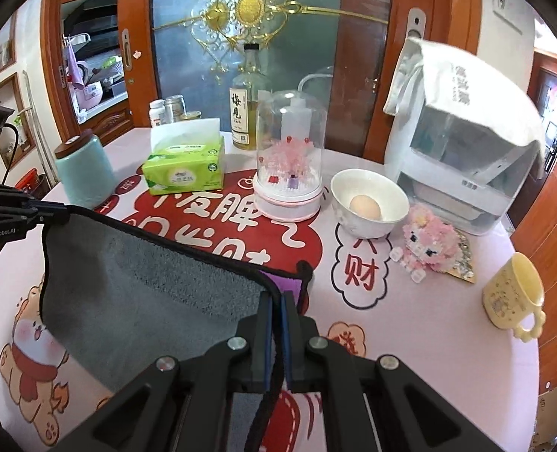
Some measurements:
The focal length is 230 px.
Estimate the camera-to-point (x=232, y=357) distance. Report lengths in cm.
6.6
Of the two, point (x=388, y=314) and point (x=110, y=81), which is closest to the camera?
point (x=388, y=314)
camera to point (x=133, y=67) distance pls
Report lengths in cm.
50.3
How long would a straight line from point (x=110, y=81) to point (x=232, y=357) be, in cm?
182.7
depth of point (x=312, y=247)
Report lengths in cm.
30.3
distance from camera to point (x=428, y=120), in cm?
25.1
